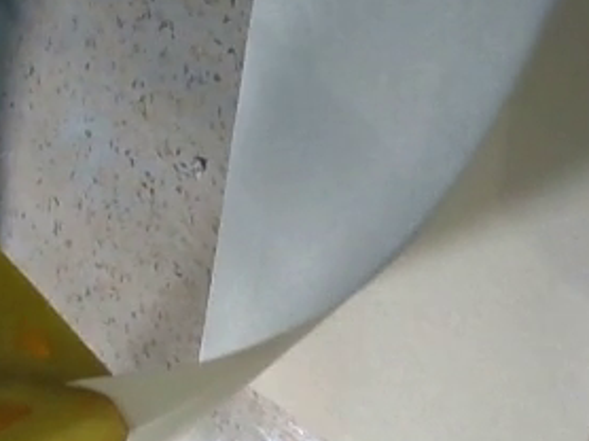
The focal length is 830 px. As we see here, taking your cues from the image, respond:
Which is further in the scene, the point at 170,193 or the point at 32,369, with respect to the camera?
the point at 170,193

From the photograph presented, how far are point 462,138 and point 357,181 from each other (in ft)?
0.093

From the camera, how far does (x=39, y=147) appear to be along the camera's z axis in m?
0.294

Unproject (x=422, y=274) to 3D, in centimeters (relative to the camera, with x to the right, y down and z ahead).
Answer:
(2.3, 1.0, 14.8)

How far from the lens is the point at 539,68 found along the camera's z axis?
124mm

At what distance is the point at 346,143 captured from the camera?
161mm

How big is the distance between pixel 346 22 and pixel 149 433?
0.083 meters

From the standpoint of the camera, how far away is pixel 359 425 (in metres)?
0.168

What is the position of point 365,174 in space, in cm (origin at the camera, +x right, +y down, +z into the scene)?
(1.4, -0.8, 15.8)

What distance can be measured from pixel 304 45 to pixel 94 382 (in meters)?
0.085

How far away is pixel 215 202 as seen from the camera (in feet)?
0.669

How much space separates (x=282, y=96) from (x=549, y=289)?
0.245 feet

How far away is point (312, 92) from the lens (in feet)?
0.551

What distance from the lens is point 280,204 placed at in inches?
7.14

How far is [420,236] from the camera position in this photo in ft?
0.485

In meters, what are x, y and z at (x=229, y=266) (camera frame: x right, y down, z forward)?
(-0.015, 0.011, 0.201)

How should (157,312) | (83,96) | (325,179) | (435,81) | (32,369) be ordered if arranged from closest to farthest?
(32,369) < (435,81) < (325,179) < (157,312) < (83,96)

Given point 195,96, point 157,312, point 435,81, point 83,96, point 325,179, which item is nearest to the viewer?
point 435,81

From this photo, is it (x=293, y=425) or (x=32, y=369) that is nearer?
(x=32, y=369)

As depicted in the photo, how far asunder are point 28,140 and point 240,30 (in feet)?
0.468

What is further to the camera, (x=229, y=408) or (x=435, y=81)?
(x=229, y=408)

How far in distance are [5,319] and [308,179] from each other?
76 mm

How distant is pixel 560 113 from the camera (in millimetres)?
122
